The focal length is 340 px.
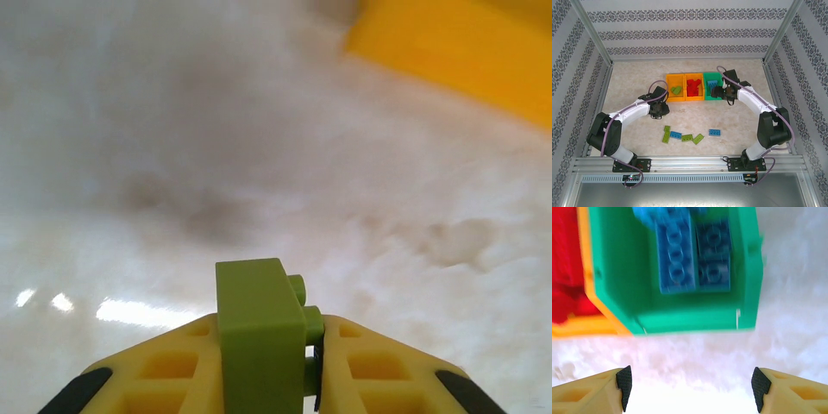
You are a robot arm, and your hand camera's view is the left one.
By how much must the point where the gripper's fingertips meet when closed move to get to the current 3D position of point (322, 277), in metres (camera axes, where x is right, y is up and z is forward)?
(0.023, 0.004, 0.057)

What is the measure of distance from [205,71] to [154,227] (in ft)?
0.197

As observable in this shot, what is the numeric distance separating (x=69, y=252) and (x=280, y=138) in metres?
0.089

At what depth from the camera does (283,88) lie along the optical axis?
129 millimetres

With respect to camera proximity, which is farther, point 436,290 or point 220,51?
point 436,290

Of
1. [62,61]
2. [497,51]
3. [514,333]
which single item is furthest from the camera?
[514,333]

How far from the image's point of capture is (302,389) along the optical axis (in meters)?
0.076

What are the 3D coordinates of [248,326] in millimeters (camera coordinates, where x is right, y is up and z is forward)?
(-4, -24, 69)

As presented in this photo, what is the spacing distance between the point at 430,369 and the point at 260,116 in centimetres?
9.9

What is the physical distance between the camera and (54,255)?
0.122 metres

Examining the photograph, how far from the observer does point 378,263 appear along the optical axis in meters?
0.156

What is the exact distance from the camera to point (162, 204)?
127 mm

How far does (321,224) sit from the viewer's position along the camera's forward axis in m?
0.145

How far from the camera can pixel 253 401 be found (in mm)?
75

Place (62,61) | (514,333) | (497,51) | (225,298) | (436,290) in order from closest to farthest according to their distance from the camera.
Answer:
1. (225,298)
2. (62,61)
3. (497,51)
4. (436,290)
5. (514,333)

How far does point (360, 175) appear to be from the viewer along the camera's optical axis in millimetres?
144

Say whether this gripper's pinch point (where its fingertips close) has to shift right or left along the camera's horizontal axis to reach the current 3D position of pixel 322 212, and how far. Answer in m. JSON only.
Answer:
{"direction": "right", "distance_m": 0.021}

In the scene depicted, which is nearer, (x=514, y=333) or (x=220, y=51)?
(x=220, y=51)

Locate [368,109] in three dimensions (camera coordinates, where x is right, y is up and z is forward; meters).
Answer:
(0.040, 0.041, 0.139)

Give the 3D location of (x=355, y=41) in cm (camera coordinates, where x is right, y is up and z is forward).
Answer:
(3.3, 6.6, 13.1)

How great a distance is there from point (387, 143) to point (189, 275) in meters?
0.098

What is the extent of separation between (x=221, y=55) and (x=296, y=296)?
0.290ft

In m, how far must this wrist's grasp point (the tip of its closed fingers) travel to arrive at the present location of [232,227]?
0.052

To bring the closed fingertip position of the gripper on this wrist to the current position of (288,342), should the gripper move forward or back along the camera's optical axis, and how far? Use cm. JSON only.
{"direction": "back", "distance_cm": 2.3}

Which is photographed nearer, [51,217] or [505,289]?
[51,217]

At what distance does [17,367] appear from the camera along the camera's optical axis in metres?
0.127
